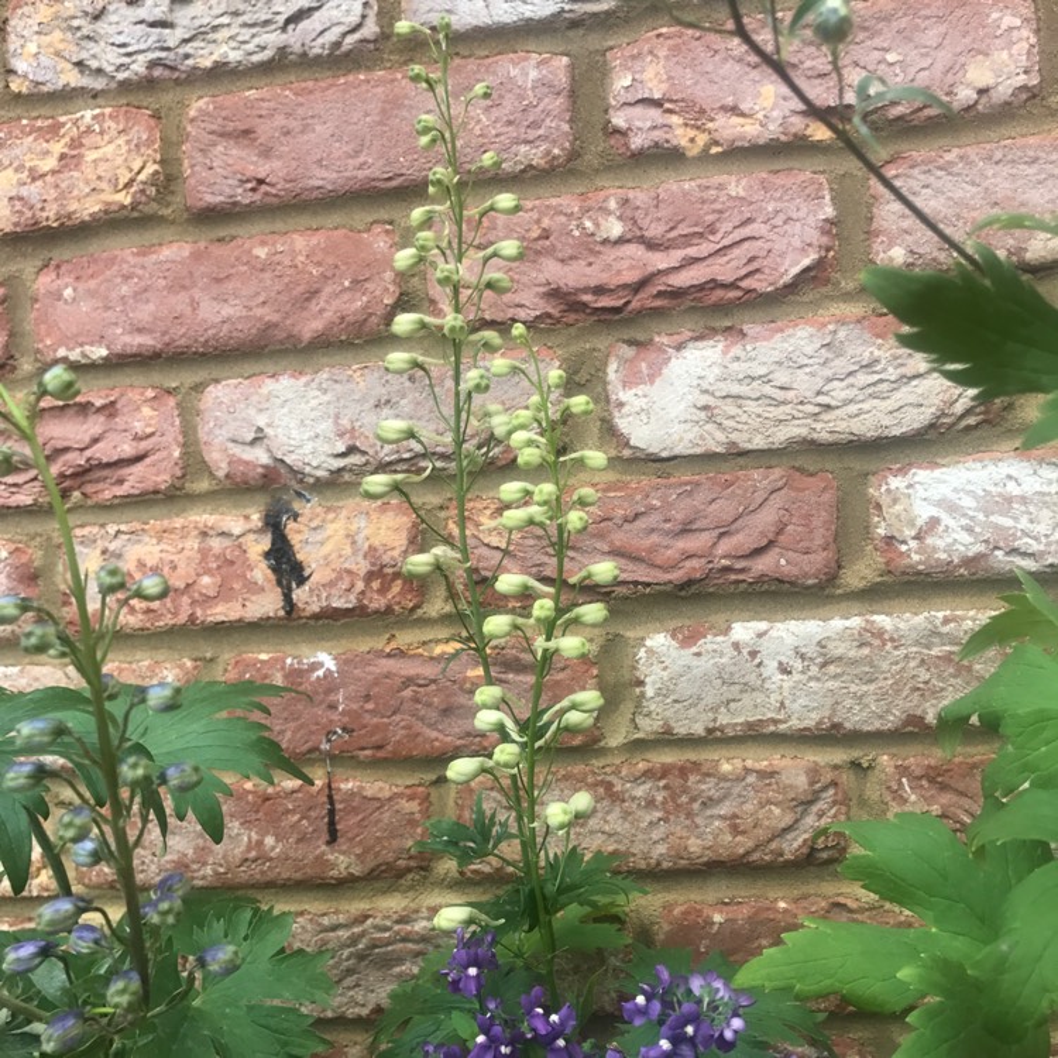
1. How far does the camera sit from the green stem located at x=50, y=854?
About 0.709 m.
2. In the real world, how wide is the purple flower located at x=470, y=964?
About 0.022 m.
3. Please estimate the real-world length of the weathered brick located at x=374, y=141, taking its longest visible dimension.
About 0.222 m.
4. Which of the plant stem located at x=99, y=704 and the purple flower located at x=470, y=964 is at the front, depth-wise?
The plant stem.
